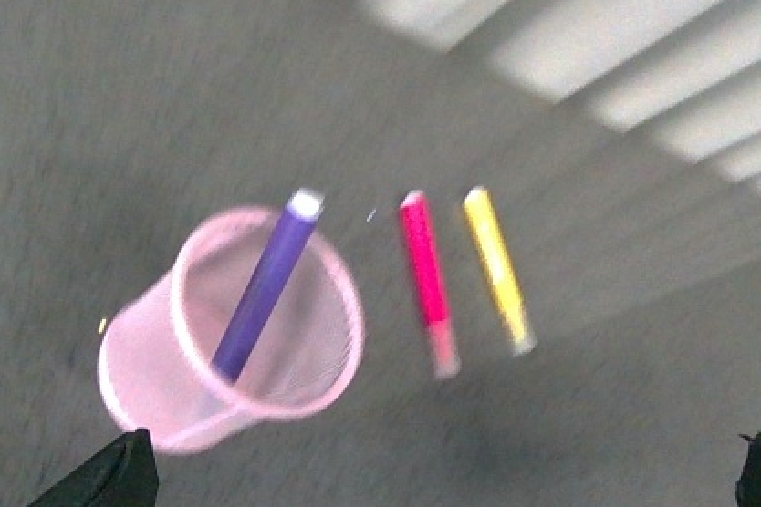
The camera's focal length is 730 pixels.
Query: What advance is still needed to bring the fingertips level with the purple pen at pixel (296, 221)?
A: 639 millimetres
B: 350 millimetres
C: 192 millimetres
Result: C
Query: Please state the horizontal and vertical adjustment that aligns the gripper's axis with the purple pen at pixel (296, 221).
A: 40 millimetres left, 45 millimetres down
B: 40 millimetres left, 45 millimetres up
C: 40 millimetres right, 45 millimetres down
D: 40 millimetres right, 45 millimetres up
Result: A
